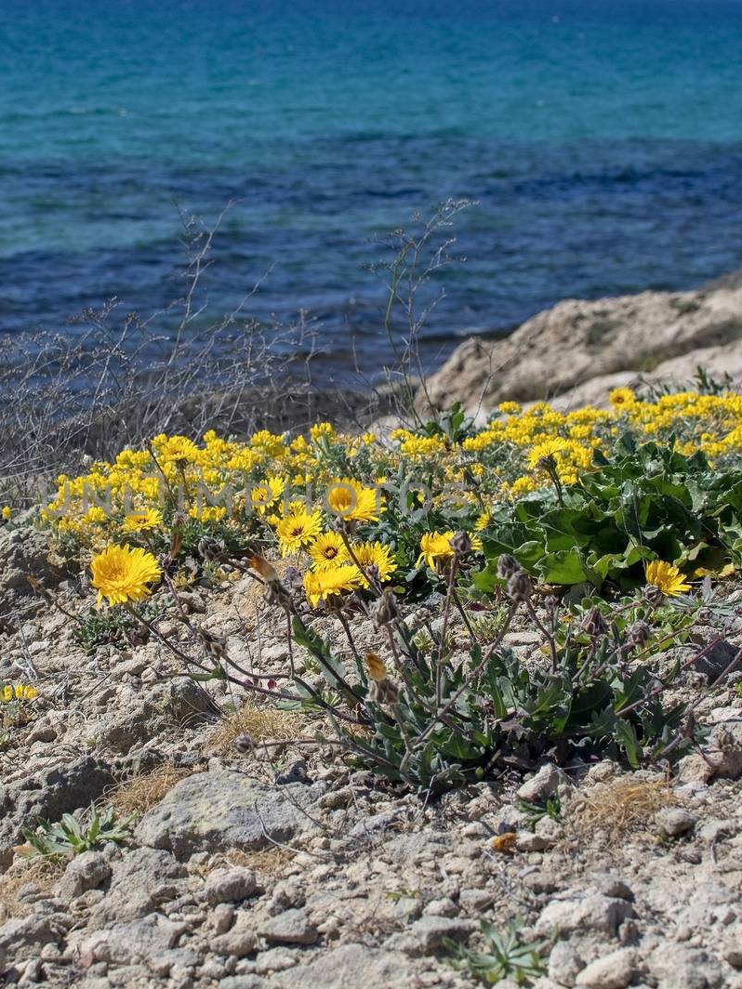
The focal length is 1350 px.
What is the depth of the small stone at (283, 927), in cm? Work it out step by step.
Edge pixels: (257, 929), (318, 932)
True span ≈ 12.4 cm
Span in pixels = sqrt((318 - 257)^2 + (932 - 929)^2) = 61 px
Distance from the camera = focal length * true span / span in pixels = 1350 * 12.4 / 61 = 274.4 cm
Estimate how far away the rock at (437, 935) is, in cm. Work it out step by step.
Edge pixels: (385, 945), (478, 923)
True span ≈ 18.8 cm
Span in pixels = sqrt((478 - 385)^2 + (945 - 923)^2) = 96 px
Distance from the camera = focal length * true span / span in pixels = 1350 * 18.8 / 96 = 264.4 cm
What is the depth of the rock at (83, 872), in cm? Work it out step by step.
Edge pixels: (55, 890), (111, 865)
True span ≈ 13.8 cm
Span in pixels = sqrt((111 - 55)^2 + (890 - 865)^2) = 61 px
Distance from the camera = focal length * true span / span in pixels = 1350 * 13.8 / 61 = 305.4 cm
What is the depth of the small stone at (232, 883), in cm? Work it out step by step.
Edge pixels: (203, 895), (260, 887)
True span ≈ 12.3 cm
Span in pixels = sqrt((260 - 203)^2 + (895 - 887)^2) = 58 px
Distance from the camera = focal length * true span / span in pixels = 1350 * 12.3 / 58 = 286.3 cm
